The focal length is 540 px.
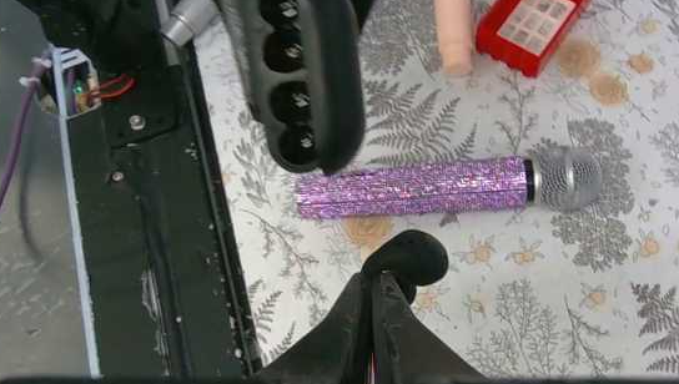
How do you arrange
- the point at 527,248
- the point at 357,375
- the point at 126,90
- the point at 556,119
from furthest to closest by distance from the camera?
the point at 126,90 > the point at 556,119 > the point at 527,248 > the point at 357,375

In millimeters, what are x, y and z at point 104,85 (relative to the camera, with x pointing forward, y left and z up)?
(544, 228, 103)

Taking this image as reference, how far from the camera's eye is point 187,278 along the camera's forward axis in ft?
1.548

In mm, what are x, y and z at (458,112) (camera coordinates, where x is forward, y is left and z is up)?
(477, -106, 70)

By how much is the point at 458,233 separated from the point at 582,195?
0.332 ft

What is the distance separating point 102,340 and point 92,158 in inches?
6.82

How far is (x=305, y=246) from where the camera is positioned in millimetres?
462

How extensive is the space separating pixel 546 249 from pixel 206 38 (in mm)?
382

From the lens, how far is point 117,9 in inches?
19.46

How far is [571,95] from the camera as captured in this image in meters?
0.462

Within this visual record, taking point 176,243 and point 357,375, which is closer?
point 357,375

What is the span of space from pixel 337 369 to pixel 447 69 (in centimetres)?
42.7

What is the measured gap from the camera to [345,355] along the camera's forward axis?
3.43 inches

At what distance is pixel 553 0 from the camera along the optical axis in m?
0.491

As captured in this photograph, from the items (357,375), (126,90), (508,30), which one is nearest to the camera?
(357,375)

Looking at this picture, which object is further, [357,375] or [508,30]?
[508,30]

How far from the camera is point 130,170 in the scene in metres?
0.515

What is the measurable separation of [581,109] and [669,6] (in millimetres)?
131

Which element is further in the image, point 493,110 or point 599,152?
point 493,110

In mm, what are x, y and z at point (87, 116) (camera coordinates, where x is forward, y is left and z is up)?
(546, 245, 73)

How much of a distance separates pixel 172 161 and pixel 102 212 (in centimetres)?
7.8

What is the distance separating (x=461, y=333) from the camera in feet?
1.356

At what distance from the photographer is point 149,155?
520mm
